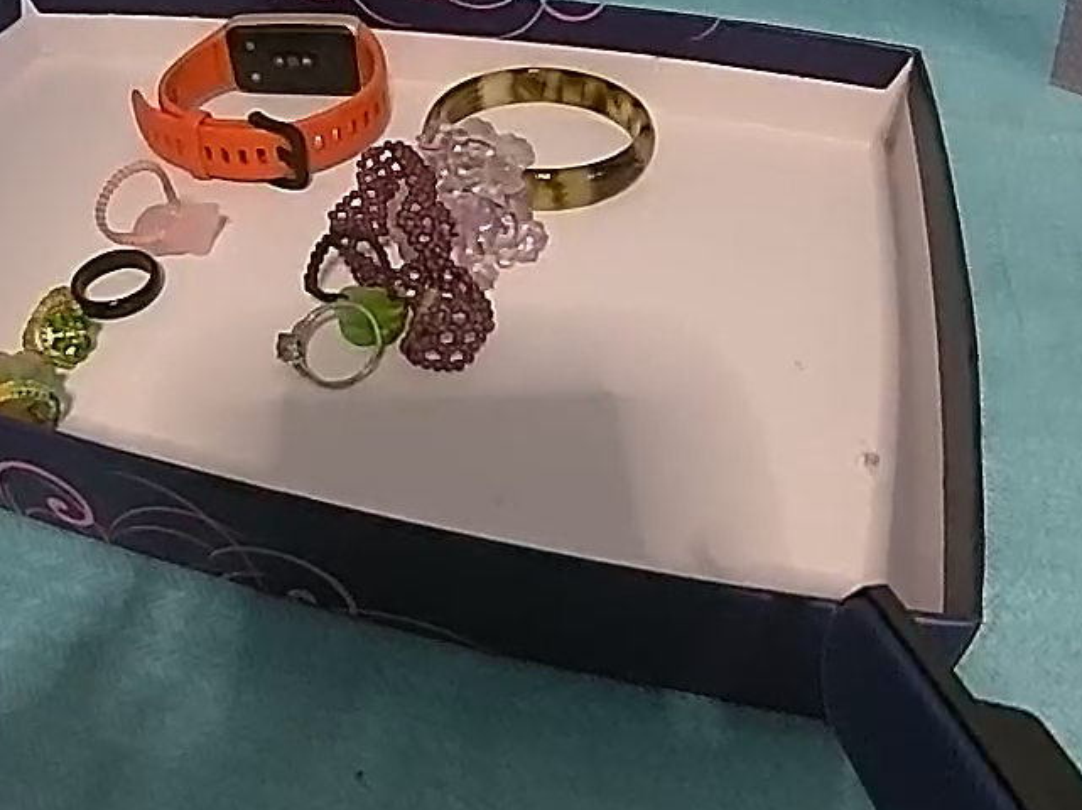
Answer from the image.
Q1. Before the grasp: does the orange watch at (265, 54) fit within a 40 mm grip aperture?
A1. nope

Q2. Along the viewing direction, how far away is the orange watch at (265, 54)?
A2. The depth is 303 mm.

